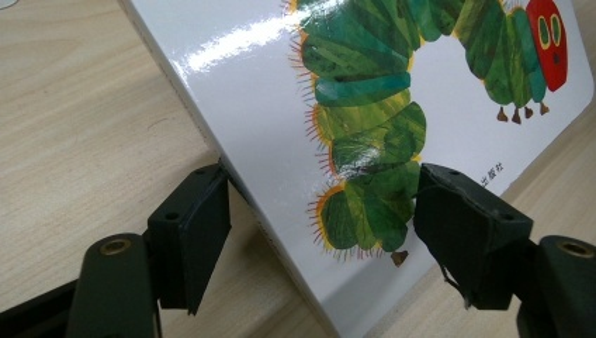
### Does the photo show a book? Format: JSON
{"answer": true}

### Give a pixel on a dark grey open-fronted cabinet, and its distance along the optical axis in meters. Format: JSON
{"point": null, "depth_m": null}

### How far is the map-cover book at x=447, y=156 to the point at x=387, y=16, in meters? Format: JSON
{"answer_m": null}

